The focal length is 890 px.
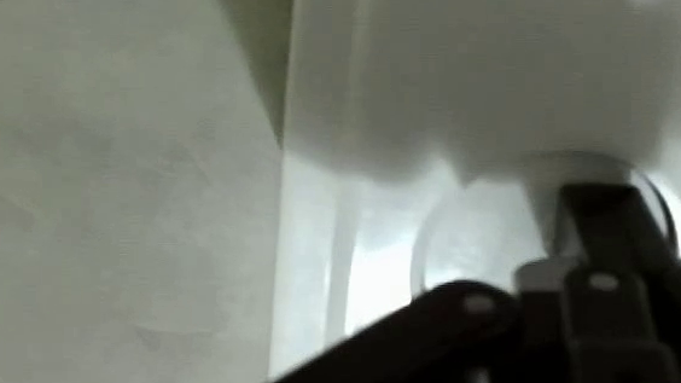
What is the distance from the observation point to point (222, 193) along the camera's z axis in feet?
1.11

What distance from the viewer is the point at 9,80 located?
31.8cm

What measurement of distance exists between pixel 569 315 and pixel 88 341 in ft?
0.92

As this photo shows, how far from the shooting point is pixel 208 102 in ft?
1.06

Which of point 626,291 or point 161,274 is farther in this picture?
point 161,274

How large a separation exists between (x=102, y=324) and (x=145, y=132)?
0.274 feet

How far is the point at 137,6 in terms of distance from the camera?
0.31 metres

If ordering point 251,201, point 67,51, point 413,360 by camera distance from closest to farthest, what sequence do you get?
point 413,360, point 67,51, point 251,201

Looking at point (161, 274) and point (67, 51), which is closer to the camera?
point (67, 51)

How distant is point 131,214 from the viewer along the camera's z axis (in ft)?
1.12

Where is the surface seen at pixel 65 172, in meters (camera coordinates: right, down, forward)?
(-0.097, -0.007, 0.333)

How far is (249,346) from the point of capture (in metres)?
0.37

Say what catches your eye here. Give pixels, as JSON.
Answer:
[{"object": "push-button", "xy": [478, 226]}]

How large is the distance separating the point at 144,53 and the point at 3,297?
4.44 inches

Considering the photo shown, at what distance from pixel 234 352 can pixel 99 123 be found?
0.11 metres

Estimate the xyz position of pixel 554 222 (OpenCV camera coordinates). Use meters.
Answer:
(0.043, 0.006, 0.173)

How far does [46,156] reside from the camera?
1.085 ft

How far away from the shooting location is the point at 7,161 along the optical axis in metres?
0.33
